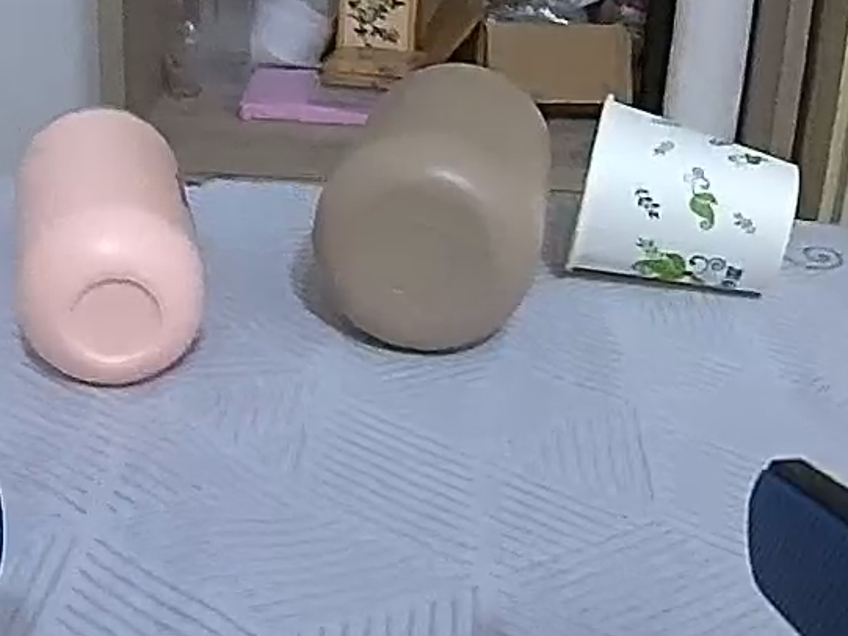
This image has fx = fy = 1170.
From where the camera stands, is the pink cup at (108, 251) or the white leaf-print paper cup at (674, 201) closer? -> Between the pink cup at (108, 251) and the white leaf-print paper cup at (674, 201), the one more in the foreground is the pink cup.
From where this photo was taken, how far away is the taupe cup at (430, 215)? No need to be exact. -> Along the camera's viewing axis, the taupe cup at (430, 215) is 14in out.
How wide is the taupe cup at (430, 215) from the gripper's point of view? No need to be exact. -> A grasp on the taupe cup at (430, 215) requires a jaw opening of about 3in.
